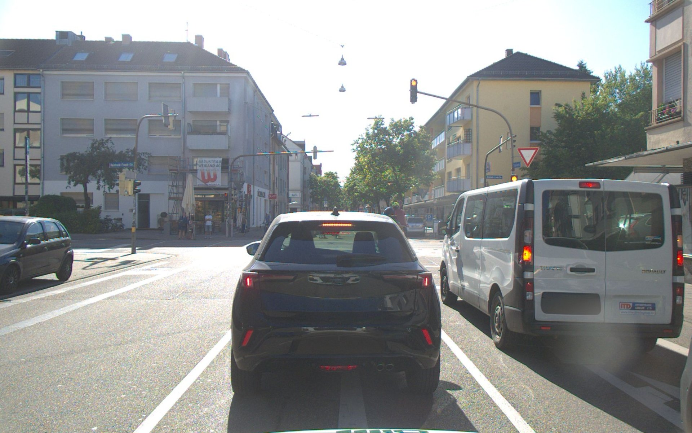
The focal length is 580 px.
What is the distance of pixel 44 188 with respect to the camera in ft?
152

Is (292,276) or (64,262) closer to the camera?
(292,276)

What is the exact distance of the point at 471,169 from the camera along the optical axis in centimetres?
4792

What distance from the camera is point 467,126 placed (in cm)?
4945

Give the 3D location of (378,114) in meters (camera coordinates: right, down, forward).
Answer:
(2.66, -9.16, 56.85)

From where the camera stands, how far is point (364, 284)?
15.0 feet

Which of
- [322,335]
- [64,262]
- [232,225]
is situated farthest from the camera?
[232,225]

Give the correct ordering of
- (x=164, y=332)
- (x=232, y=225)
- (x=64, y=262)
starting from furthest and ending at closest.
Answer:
(x=232, y=225)
(x=64, y=262)
(x=164, y=332)

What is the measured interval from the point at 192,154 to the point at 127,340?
1618 inches

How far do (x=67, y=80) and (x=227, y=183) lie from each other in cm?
1528

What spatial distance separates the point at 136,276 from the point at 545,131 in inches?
1556

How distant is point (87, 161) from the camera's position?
38.6 meters

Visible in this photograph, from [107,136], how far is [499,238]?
149 ft

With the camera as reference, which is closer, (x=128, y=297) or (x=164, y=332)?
(x=164, y=332)

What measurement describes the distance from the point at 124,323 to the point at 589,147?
37.1 meters

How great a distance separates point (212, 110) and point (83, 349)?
4050 centimetres

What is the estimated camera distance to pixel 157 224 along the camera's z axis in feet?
154

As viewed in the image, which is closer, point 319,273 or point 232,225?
point 319,273

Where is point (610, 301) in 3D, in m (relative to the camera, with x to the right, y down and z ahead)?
(2.77, 0.90, 6.23)

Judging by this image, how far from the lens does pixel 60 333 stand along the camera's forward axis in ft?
25.0

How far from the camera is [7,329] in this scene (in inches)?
313

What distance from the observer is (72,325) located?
8157 mm

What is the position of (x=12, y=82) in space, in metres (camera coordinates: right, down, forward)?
(-27.08, -9.93, 46.53)
